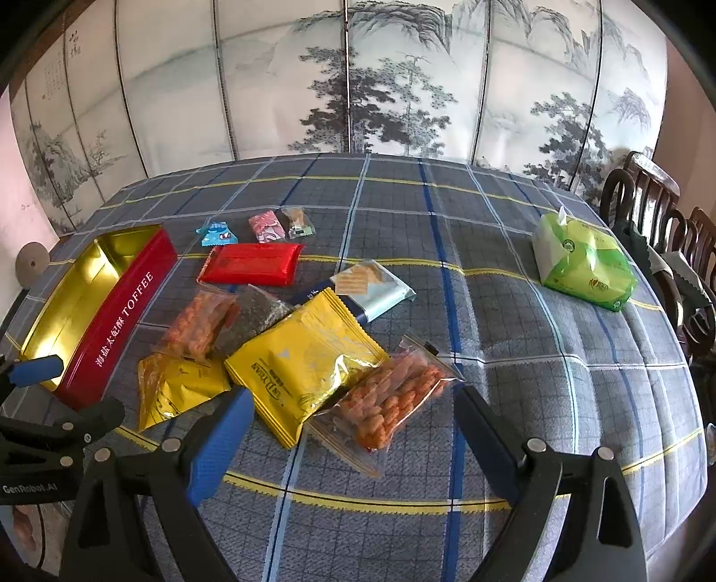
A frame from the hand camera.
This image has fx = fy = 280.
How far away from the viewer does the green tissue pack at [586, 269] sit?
The camera is 21.4 cm from the green tissue pack at [586, 269].
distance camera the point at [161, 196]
About 45.1 cm from the camera.
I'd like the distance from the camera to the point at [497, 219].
Around 34.4 cm.
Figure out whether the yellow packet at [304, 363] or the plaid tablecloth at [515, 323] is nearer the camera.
The yellow packet, by the look of it.
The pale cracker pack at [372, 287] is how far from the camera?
Around 23.5 cm.
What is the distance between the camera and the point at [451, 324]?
About 22.4 cm.
